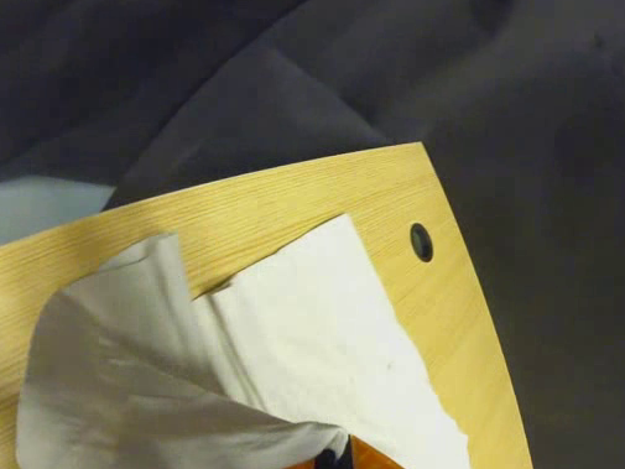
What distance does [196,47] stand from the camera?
491 millimetres

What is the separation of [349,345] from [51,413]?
0.27 metres

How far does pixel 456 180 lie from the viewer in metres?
0.59

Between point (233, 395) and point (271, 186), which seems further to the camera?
point (271, 186)

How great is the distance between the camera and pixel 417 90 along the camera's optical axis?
1.780 feet

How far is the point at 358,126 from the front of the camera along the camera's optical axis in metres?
0.61

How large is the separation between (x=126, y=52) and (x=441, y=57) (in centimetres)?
43.1

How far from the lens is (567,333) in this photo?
0.52 m

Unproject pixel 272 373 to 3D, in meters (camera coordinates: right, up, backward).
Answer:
(-0.032, -0.120, -0.285)

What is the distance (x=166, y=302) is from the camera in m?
0.24

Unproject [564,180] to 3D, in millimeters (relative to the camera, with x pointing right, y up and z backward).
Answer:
(342, 95, -460)

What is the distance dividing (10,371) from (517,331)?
68.4 centimetres

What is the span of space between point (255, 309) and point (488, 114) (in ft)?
1.47

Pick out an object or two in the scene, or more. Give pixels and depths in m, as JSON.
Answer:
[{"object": "white trousers", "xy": [239, 364], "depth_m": 0.266}]

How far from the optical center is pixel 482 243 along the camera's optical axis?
0.60 meters

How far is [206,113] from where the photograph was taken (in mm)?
598

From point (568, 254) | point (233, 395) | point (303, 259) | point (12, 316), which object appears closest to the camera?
point (12, 316)

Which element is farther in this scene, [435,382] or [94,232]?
[435,382]
